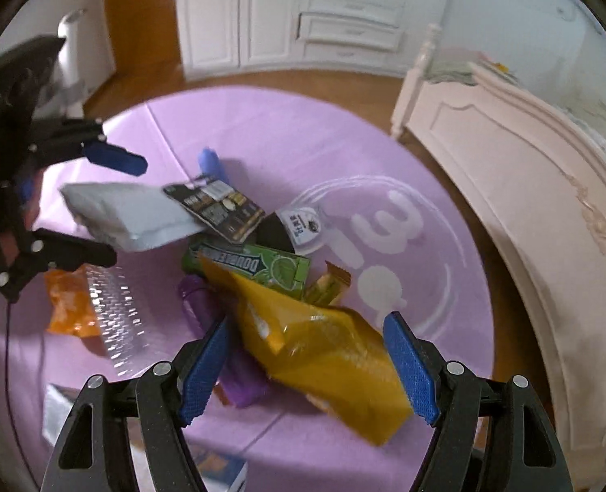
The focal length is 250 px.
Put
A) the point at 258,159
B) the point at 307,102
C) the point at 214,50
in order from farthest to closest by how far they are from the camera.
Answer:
the point at 214,50, the point at 307,102, the point at 258,159

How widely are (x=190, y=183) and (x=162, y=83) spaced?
7.287ft

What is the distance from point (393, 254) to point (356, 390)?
108 mm

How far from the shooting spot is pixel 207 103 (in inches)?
11.08

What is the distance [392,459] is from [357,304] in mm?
110

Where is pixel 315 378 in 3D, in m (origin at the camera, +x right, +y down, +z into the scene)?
(0.006, 0.063, 0.108)

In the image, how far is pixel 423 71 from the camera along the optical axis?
0.797 meters

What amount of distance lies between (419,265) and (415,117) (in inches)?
43.91

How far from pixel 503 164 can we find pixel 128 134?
3.281 feet

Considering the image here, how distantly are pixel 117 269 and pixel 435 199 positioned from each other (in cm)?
28.8

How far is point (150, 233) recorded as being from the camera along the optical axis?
0.118 meters

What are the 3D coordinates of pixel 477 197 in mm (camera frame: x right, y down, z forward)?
(674, -195, 791)

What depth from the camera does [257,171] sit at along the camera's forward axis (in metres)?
0.220

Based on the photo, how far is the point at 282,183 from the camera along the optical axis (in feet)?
0.704

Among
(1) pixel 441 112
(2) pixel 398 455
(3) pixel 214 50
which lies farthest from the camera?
(3) pixel 214 50

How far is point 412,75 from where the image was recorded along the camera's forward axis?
0.853 metres

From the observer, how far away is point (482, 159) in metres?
0.712

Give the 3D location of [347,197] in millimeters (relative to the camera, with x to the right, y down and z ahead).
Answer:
(38, -42, 211)

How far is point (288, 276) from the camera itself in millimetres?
149

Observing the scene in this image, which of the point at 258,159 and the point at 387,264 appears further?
the point at 258,159

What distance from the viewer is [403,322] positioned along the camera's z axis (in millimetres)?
99

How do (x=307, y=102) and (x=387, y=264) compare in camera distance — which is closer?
(x=387, y=264)
